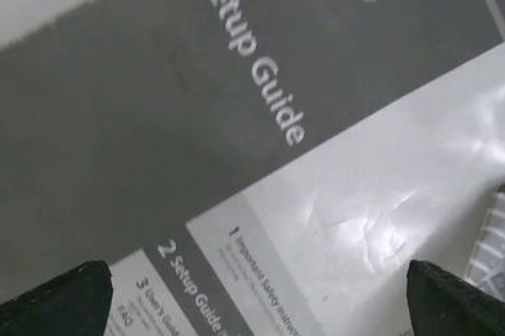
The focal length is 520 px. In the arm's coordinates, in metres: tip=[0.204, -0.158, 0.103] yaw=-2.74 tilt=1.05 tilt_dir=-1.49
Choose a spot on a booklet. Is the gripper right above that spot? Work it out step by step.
Booklet: at (193, 128)
Where the gripper would land: (192, 269)
Gap right in the image: about -0.003 m
Gap up in the image: about 0.051 m
Image right, in the arm's axes = (cos(yaw), sin(yaw)) = (cos(-2.74), sin(-2.74)) = (-0.920, -0.391)
Image up, in the arm's axes = (-sin(yaw), cos(yaw)) = (0.391, -0.920)
Move = gap right * image right + gap up * image up = -0.003 * (-0.920, -0.391) + 0.051 * (0.391, -0.920) = (0.023, -0.046) m
Target = tip + move = (0.204, -0.158) + (0.023, -0.046) = (0.227, -0.204) m
Length of the move = sqrt(0.023^2 + (-0.046)^2) = 0.051 m
Lined up (within 0.02 m)? 0.051 >= 0.02, so no
